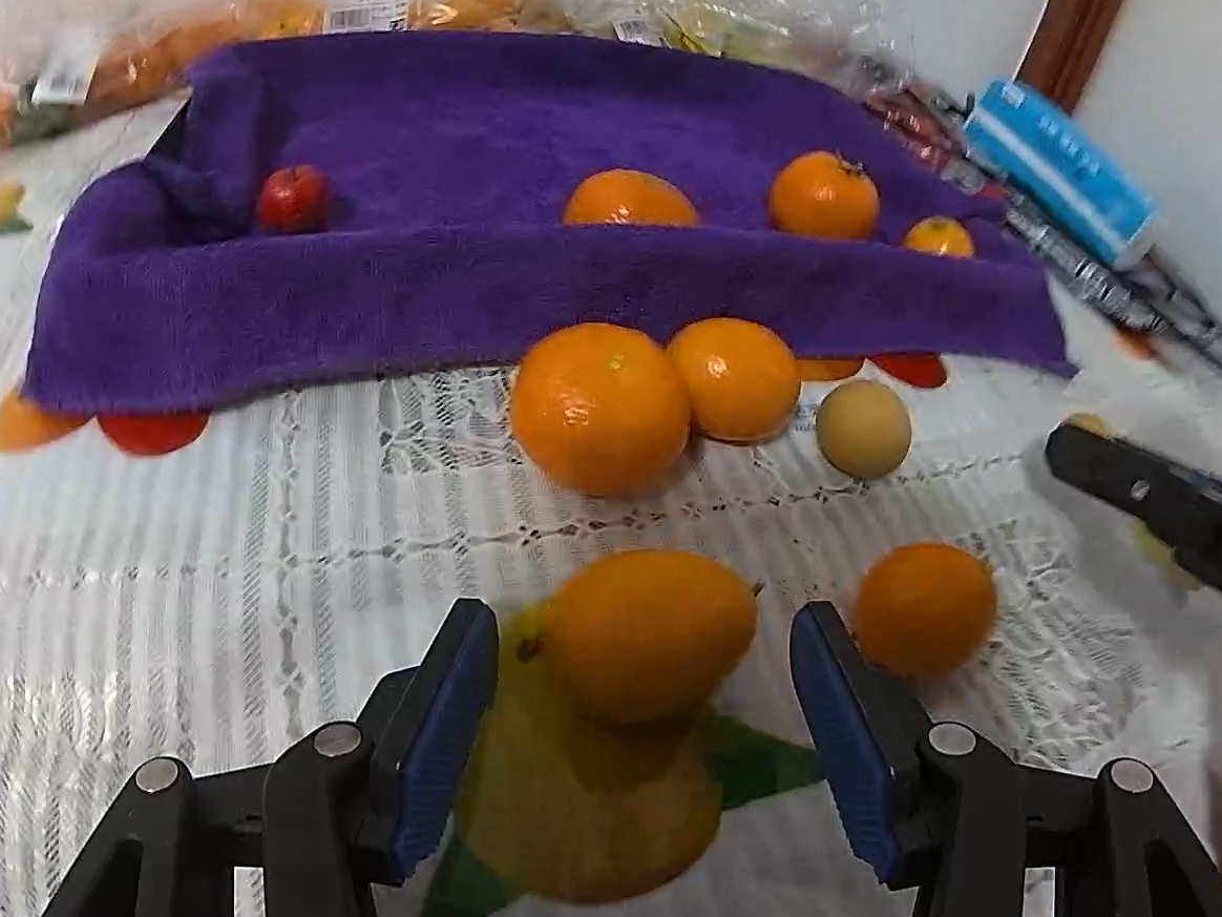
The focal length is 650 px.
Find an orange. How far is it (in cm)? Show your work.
Position in the image: (599, 405)
Edge pixels: (537, 345), (664, 472)
Span in the image = √((664 - 537)² + (472 - 345)²) = 180 px
Physical span ≈ 3.9 cm
Distance = focal length · physical span / span in the image = 650 · 3.9 / 180 = 14.1 cm
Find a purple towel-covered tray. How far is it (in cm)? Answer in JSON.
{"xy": [454, 149], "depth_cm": 24.1}
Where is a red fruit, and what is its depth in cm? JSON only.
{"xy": [296, 192], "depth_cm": 17.3}
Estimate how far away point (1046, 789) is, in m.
0.06
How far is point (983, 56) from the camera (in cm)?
52.5
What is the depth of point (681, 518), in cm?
15.4
